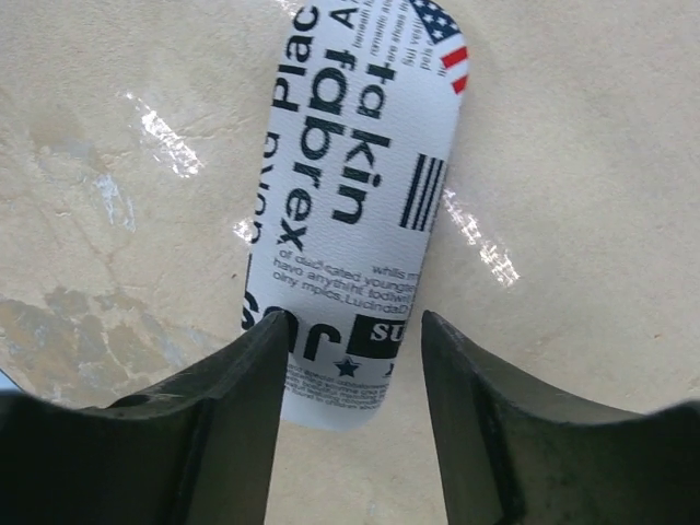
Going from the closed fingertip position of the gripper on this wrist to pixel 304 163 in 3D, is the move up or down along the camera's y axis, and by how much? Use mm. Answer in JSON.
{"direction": "up", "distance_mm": 51}

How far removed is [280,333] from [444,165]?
0.074m

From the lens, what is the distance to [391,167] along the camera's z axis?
0.134 metres

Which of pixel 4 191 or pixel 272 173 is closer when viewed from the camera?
pixel 272 173

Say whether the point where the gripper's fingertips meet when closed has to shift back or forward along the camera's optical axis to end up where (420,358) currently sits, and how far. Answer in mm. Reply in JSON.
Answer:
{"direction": "forward", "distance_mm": 44}

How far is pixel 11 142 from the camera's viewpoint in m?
0.173

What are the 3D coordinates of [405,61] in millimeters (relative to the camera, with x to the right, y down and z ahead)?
(14, -62, 128)

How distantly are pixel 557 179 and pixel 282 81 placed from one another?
10.9 centimetres

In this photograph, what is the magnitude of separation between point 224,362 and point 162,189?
0.356 feet

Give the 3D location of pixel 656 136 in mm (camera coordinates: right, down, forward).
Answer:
(113, -50, 161)

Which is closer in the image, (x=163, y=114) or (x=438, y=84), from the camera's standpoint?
(x=438, y=84)

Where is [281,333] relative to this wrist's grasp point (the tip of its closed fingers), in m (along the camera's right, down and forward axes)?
(-0.022, 0.001, -0.019)

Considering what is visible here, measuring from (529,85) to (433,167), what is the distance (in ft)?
0.188

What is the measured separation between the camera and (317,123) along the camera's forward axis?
13.3 cm

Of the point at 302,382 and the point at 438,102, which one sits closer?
the point at 438,102

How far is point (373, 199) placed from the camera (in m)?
0.136

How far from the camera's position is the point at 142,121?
0.168 metres

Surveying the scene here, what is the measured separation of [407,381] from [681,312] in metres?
0.122

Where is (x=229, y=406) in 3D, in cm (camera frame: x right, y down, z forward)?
(-2.4, 2.5, 7.9)

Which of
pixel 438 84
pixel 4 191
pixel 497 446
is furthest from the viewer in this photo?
pixel 4 191

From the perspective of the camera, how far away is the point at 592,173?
0.166 m

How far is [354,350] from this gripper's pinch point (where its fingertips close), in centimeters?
1.1

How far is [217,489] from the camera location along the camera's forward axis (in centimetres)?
7.3

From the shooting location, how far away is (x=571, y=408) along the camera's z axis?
67 mm

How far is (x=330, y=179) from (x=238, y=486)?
89 mm

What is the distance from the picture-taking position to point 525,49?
154mm

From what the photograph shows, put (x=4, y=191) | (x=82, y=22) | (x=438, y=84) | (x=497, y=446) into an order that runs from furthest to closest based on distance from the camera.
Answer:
(x=4, y=191) → (x=82, y=22) → (x=438, y=84) → (x=497, y=446)
